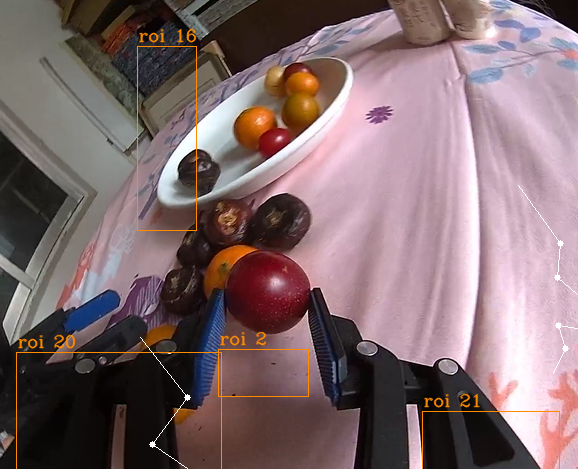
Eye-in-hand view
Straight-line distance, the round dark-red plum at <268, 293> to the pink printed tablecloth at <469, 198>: 120 mm.
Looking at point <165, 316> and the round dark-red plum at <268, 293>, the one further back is point <165, 316>.
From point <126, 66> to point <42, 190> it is 866 mm.
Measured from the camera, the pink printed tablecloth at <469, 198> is 131 mm away.
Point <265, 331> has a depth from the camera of 121 mm.
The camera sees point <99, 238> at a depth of 422 mm.
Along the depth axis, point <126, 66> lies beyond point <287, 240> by 1036 mm.
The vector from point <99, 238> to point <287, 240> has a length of 422 mm.
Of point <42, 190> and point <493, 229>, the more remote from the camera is point <42, 190>.
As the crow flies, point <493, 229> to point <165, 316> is 247 mm.
